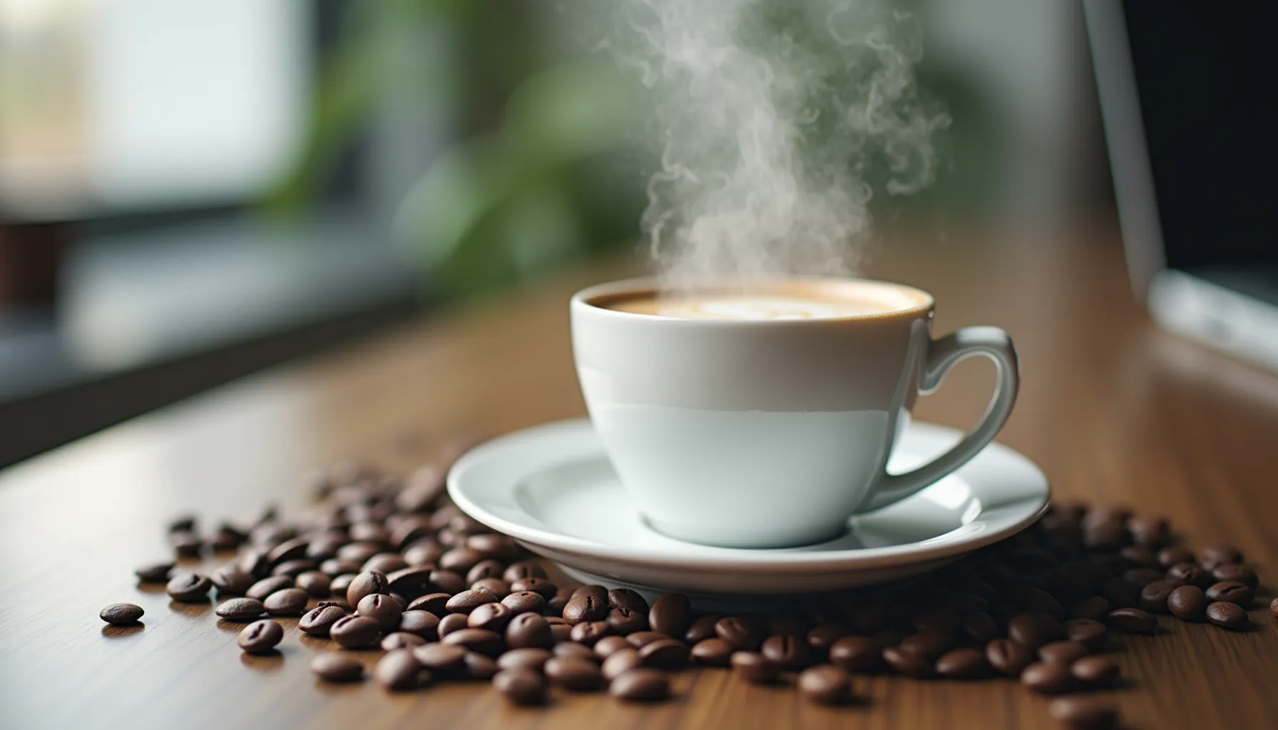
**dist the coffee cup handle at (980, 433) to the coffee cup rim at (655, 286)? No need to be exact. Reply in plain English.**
It's about 10 cm.

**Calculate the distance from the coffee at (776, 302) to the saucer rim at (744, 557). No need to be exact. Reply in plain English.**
I get 12 cm.

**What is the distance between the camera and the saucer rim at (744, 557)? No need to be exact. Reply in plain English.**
The saucer rim at (744, 557) sits about 38 cm away.

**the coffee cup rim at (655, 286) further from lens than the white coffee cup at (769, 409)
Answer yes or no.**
Yes.

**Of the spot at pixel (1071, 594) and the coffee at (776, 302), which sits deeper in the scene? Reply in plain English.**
The farther one is the coffee at (776, 302).

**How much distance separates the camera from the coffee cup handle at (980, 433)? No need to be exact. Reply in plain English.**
I'd say 45 cm.

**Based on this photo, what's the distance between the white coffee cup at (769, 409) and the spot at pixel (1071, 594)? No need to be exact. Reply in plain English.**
It's about 8 cm.

